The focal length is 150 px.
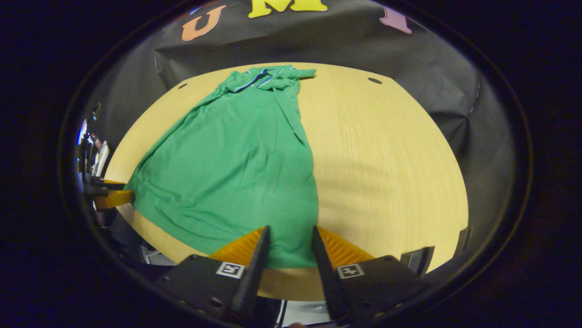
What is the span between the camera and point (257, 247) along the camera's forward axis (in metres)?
0.095

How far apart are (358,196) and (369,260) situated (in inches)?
3.99

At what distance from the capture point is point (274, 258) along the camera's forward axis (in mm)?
119

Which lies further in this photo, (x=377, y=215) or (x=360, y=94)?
(x=360, y=94)

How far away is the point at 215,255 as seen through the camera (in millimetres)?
76

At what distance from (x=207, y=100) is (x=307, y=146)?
11.16 inches

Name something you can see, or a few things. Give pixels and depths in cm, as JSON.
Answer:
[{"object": "shirt", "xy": [237, 155], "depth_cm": 19.1}]

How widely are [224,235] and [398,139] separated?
0.310 meters

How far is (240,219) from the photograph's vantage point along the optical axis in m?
0.144

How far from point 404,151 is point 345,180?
0.137 meters

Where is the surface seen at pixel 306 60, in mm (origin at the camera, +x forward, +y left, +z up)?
(483, -66, 543)

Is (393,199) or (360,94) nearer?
(393,199)

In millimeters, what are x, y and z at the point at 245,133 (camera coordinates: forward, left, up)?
(215, 73, 61)

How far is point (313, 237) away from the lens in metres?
0.124

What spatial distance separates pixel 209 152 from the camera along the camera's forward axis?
0.196 metres

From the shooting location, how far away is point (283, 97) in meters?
0.273

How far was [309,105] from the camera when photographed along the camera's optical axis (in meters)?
0.258

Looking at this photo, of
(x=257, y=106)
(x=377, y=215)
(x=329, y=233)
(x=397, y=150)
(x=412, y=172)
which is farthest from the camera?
(x=257, y=106)
